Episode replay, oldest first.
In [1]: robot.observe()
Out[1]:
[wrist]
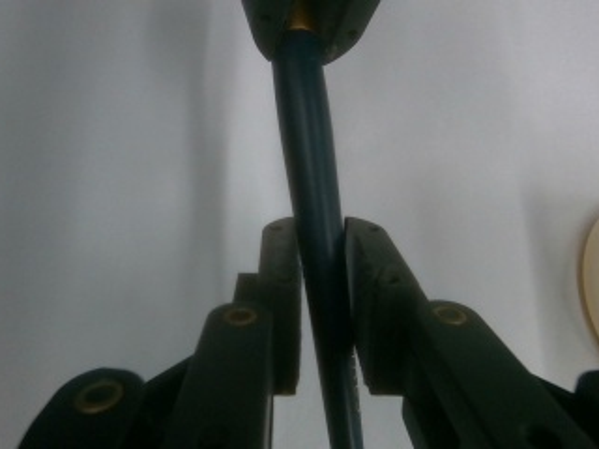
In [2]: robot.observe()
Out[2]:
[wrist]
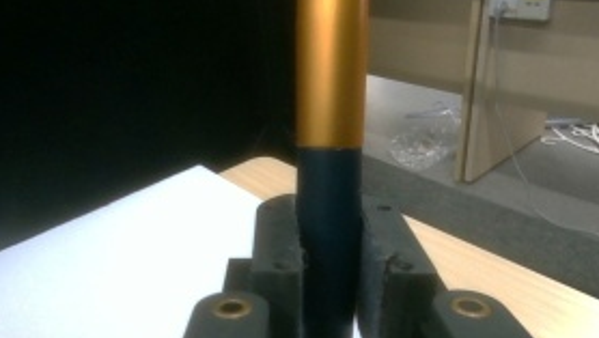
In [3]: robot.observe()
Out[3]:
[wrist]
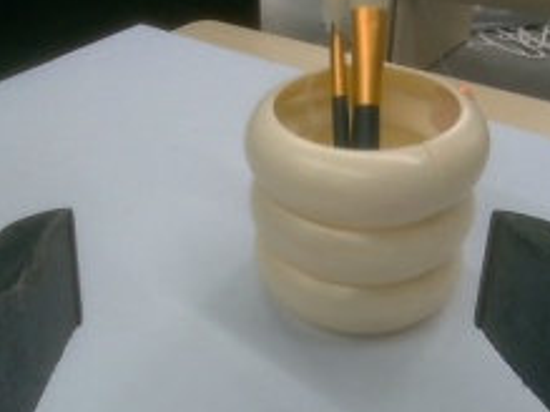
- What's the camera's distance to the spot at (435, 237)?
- Around 9.1 in.
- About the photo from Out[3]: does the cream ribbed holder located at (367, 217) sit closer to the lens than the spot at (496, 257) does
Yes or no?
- no
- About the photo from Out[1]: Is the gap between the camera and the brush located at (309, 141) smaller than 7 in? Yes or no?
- yes
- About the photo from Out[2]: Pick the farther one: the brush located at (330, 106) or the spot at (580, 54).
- Farther: the spot at (580, 54)
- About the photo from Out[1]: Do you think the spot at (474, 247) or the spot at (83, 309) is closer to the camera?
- The spot at (83, 309) is nearer.
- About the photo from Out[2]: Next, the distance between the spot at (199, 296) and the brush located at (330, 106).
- Around 12.5 in, point to point.
